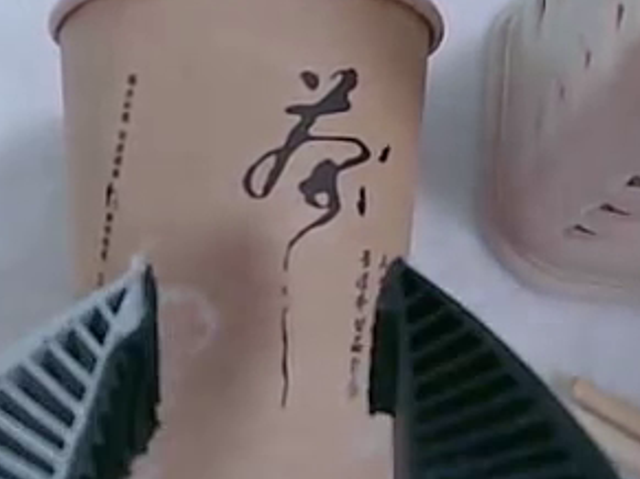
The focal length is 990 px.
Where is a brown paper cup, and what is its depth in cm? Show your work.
Position in the image: (243, 91)
Endpoints: (72, 225), (406, 248)
Span in the image = √((406 - 72)² + (248 - 225)²) = 335 px
Physical span ≈ 5.1 cm
Distance from the camera = focal length × physical span / span in the image = 990 × 5.1 / 335 = 15.1 cm
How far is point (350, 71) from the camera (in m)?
0.15
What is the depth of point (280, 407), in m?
0.14
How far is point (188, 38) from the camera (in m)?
0.15
